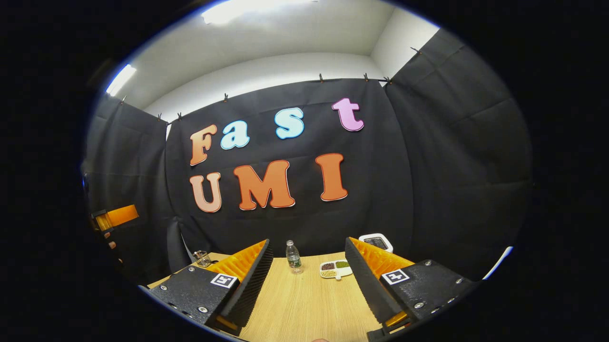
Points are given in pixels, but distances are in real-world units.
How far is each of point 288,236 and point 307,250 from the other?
6.44 inches

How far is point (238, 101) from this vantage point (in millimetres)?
1008

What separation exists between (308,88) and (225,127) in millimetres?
705

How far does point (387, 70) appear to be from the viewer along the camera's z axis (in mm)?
1006

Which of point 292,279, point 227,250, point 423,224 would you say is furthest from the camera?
point 227,250

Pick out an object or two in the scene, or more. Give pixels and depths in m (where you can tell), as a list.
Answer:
- bottle [293,257]: 0.617 m
- glass jar [202,259]

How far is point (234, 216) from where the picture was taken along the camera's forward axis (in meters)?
0.912

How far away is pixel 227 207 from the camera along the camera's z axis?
916 mm

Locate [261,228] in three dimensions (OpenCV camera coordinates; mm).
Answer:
(-282, 400, 905)

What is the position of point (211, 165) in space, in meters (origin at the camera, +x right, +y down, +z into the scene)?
(-0.669, -0.076, 0.939)

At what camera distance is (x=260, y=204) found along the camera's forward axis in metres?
0.909

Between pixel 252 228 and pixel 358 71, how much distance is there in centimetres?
180.0

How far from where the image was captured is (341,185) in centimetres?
90.6

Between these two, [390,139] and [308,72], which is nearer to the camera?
[390,139]

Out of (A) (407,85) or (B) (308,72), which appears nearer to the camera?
(A) (407,85)

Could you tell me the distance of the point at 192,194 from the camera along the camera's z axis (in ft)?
3.067

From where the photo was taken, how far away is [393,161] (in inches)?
34.16

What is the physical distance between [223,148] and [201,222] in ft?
2.183
